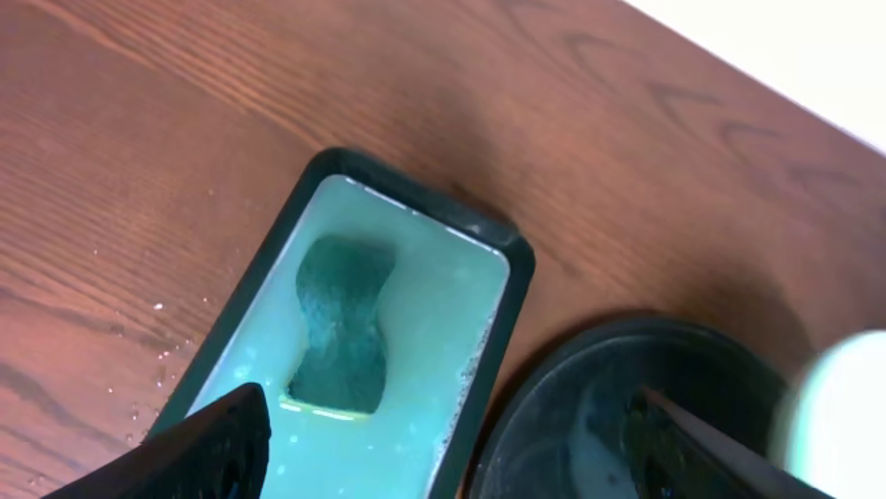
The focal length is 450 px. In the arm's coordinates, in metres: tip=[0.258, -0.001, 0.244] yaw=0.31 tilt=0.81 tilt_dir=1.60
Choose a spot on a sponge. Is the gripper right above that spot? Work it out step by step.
Sponge: at (338, 325)
Where the gripper would land: (350, 398)
Gap right in the picture ≈ -0.012 m
Gap up in the picture ≈ 0.049 m
Picture right, in the arm's axes = (cos(yaw), sin(yaw)) = (cos(0.31), sin(0.31)) = (0.952, 0.305)
Picture up, in the arm's axes = (-sin(yaw), cos(yaw)) = (-0.305, 0.952)
Move = gap right × picture right + gap up × picture up = -0.012 × (0.952, 0.305) + 0.049 × (-0.305, 0.952) = (-0.026, 0.043) m
New position = tip + move = (0.258, -0.001) + (-0.026, 0.043) = (0.232, 0.042) m
Length of the move = √((-0.026)² + 0.043²) = 0.050 m
Lined up (within 0.02 m)? 0.050 ≥ 0.02, so no
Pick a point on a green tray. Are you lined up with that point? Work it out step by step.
Green tray: at (517, 269)
Where the gripper would land: (350, 398)
Gap right in the picture ≈ 0.131 m
Gap up in the picture ≈ 0.105 m
Picture right, in the arm's axes = (cos(yaw), sin(yaw)) = (cos(0.31), sin(0.31)) = (0.952, 0.305)
Picture up, in the arm's axes = (-sin(yaw), cos(yaw)) = (-0.305, 0.952)
Move = gap right × picture right + gap up × picture up = 0.131 × (0.952, 0.305) + 0.105 × (-0.305, 0.952) = (0.093, 0.140) m
New position = tip + move = (0.258, -0.001) + (0.093, 0.140) = (0.351, 0.139) m
Length of the move = √(0.093² + 0.140²) = 0.168 m
Lined up (within 0.02 m)? 0.168 ≥ 0.02, so no
